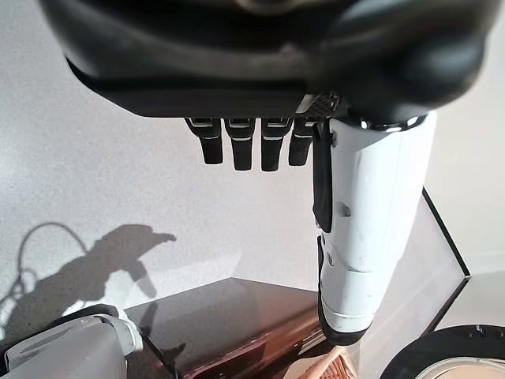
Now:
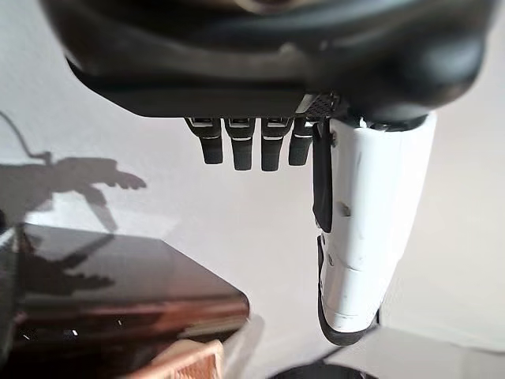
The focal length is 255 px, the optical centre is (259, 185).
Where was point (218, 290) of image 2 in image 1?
[306, 301]
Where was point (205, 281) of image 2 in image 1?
[291, 297]
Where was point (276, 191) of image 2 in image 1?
[311, 192]
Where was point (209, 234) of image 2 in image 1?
[269, 255]
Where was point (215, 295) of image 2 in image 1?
[306, 306]
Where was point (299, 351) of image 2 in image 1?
[399, 334]
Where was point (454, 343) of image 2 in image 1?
out of view
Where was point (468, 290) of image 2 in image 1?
out of view
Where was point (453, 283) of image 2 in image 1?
out of view
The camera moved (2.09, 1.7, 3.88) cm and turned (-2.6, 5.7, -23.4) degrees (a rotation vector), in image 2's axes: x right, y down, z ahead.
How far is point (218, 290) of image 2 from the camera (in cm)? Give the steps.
In image 1: (306, 301)
Lens distortion: small
Without the rotation = (306, 301) rotated by (2.6, -5.7, 23.4) degrees = (234, 291)
Disparity in x = 234 - 218 = 16 px
Pixels from centre = 234 - 259 = -25 px
Depth = (focal length · move right - pixels from centre · move ahead) / disparity = (255 · 2.09 - (-25) · 3.88) / 16 = (532.95 - (-97)) / 16 = 629.95 / 16 = 39.4 cm
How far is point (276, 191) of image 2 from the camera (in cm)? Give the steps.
In image 1: (311, 192)
Lens distortion: small
Without the rotation = (311, 192) rotated by (2.6, -5.7, 23.4) degrees = (281, 195)
Disparity in x = 281 - 276 = 5 px, too small to triangulate
Depth by eye ≈ 99.0 cm
